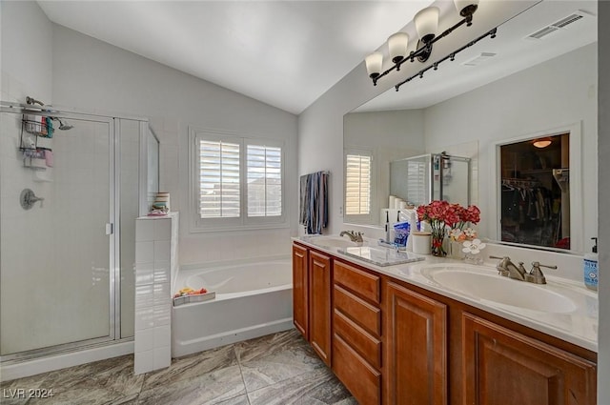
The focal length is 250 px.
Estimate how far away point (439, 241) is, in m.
1.51
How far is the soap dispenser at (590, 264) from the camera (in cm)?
92.6
